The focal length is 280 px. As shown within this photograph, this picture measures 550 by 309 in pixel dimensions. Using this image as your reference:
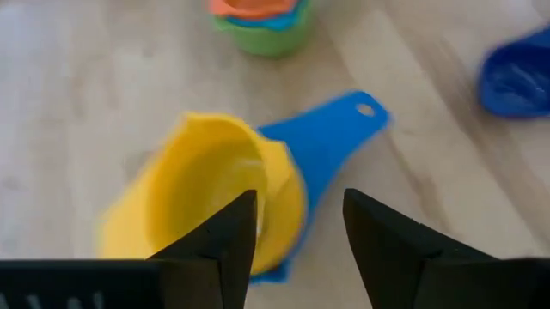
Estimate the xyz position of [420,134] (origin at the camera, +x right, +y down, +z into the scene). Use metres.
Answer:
(0.095, -0.015, 0.183)

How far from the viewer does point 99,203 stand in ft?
0.673

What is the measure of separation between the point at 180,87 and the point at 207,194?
0.373ft

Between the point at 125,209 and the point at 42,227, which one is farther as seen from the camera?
the point at 42,227

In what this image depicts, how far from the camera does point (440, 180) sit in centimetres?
17.1

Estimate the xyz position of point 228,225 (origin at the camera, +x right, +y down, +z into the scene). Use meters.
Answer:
(-0.013, 0.018, 0.075)

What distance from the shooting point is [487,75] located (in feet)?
0.558

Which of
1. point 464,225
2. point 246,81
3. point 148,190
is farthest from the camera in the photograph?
point 246,81

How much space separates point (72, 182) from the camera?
0.215m

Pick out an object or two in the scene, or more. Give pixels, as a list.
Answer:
- blue handle [335,129]

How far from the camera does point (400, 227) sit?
7.2cm

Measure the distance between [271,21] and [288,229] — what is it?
135mm

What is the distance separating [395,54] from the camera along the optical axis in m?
0.206

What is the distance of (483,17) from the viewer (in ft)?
0.671

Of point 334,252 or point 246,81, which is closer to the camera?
point 334,252

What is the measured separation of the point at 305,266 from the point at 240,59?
0.166m

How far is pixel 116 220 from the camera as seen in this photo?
145 mm

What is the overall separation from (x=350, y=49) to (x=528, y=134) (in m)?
0.129
